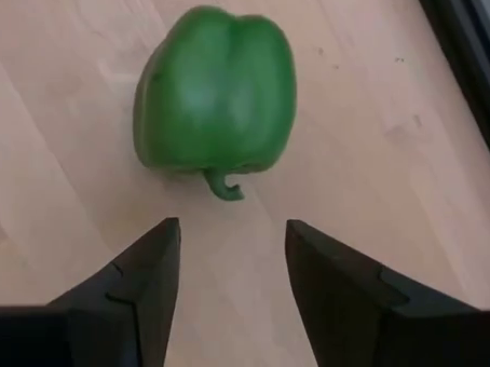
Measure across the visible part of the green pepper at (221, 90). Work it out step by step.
Physical span ≈ 7.7 cm
Opposite edges: (187, 170), (254, 15)
Apparent span = sqrt((254 - 187)^2 + (170 - 15)^2) = 169 px
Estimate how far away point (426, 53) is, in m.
0.230
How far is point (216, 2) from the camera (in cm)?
21.3
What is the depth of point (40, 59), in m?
0.202
